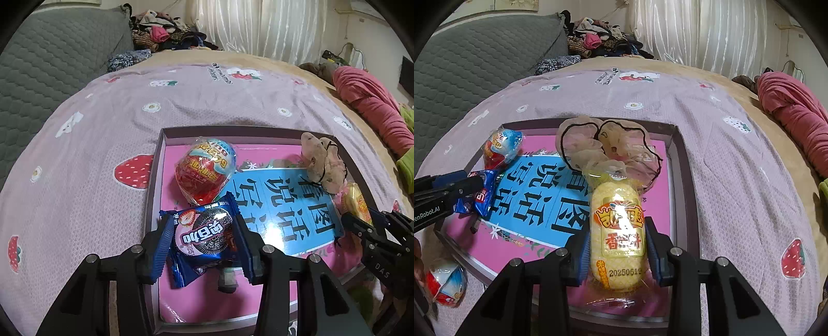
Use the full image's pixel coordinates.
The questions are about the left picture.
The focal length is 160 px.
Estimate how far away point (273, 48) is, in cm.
164.7
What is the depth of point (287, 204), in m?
0.167
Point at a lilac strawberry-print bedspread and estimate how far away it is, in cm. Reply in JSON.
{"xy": [103, 155], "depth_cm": 20.5}
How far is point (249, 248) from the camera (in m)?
0.075
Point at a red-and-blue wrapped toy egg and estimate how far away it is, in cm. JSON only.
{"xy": [206, 173], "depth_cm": 14.3}
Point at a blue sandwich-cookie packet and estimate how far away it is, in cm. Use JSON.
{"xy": [204, 227], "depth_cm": 12.2}
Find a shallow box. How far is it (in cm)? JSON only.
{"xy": [233, 129], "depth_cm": 21.2}
